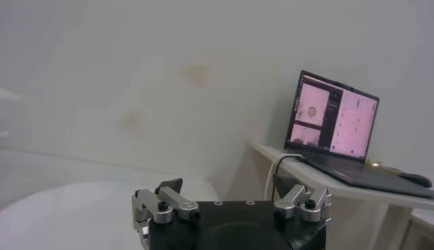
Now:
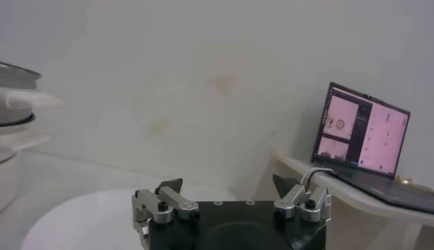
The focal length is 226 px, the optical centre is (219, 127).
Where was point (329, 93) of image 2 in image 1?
[300, 81]
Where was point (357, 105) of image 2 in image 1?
[327, 92]
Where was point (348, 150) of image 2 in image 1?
[320, 136]
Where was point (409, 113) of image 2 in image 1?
[378, 98]
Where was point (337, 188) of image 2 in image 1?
[304, 173]
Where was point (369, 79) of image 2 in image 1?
[341, 67]
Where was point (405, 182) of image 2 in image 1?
[375, 165]
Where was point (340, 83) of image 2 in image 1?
[311, 71]
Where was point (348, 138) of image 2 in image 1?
[320, 124]
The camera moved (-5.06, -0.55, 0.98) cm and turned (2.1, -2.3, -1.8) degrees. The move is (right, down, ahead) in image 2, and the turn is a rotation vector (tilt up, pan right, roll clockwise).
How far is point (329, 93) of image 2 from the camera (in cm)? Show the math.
Match in image 1: (300, 81)
Lens distortion: small
Corrected for the turn = (300, 81) rotated by (-2.1, 2.3, 1.8) degrees = (311, 92)
Shift in x = 311 - 329 = -18 px
Pixels from centre = 311 - 219 = 92 px
Depth = (focal length × move right - pixels from centre × move ahead) / shift = (226 × (-5.06) - 92 × 0.98) / (-18) = (-1143.56 - 90.16) / (-18) = -1233.72 / (-18) = 68.5 cm
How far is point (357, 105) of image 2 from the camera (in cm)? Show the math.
Match in image 1: (327, 92)
Lens distortion: small
Corrected for the turn = (327, 92) rotated by (-2.1, 2.3, 1.8) degrees = (339, 103)
Shift in x = 339 - 357 = -18 px
Pixels from centre = 339 - 219 = 120 px
Depth = (focal length × move right - pixels from centre × move ahead) / shift = (226 × (-5.06) - 120 × 0.98) / (-18) = (-1143.56 - 117.6) / (-18) = -1261.16 / (-18) = 70.1 cm
